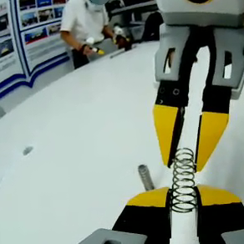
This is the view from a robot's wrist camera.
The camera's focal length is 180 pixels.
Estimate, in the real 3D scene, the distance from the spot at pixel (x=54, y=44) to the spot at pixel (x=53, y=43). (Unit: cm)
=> 3.9
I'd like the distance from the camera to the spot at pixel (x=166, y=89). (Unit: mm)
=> 137
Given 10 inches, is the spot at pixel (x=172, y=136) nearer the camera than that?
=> Yes
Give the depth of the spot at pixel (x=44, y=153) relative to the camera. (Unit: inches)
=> 17.9
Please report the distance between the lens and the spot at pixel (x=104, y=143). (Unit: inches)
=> 16.5
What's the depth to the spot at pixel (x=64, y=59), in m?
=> 2.448
